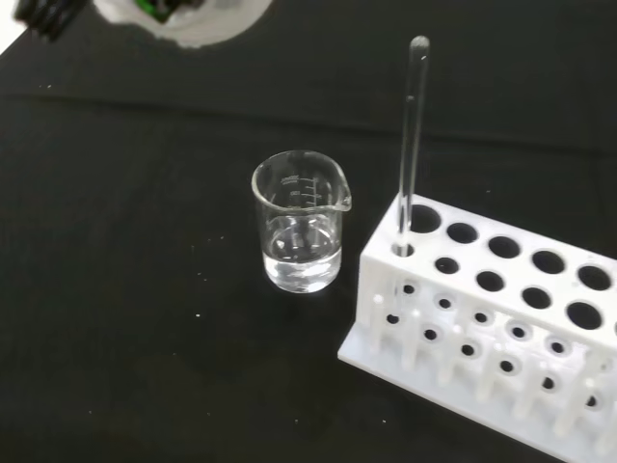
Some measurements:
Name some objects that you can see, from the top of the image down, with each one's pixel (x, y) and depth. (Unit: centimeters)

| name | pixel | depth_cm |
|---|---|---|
| glass stirring rod | [418, 49] | 25.8 |
| clear glass beaker | [302, 197] | 48.1 |
| white test tube rack | [509, 330] | 44.4 |

